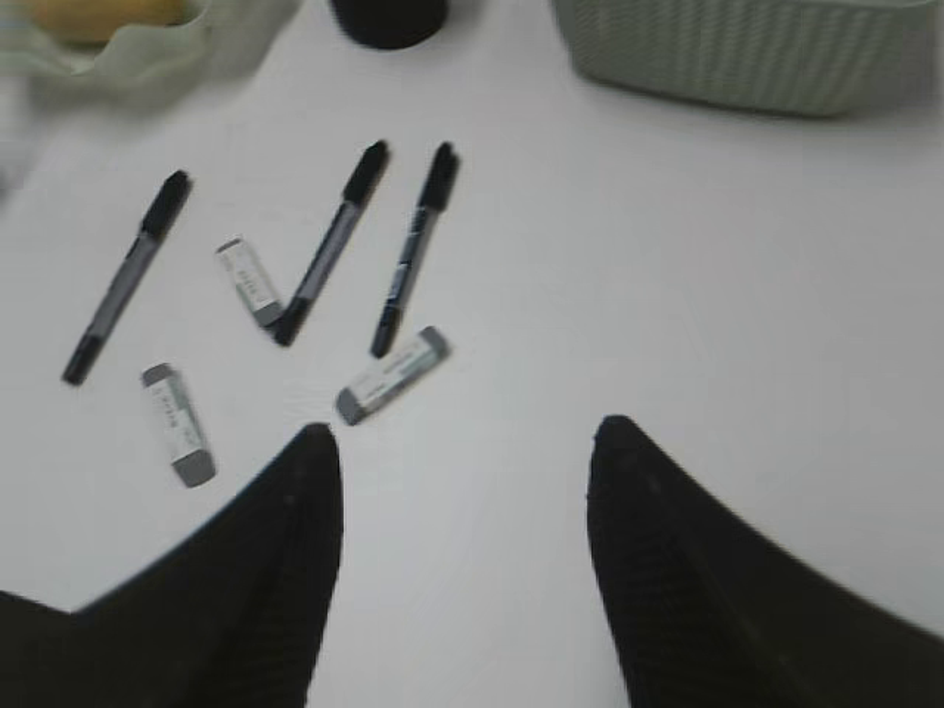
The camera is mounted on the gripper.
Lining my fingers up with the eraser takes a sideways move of 1.3 in to the left.
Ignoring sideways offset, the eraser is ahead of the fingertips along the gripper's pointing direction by 8.0 in.
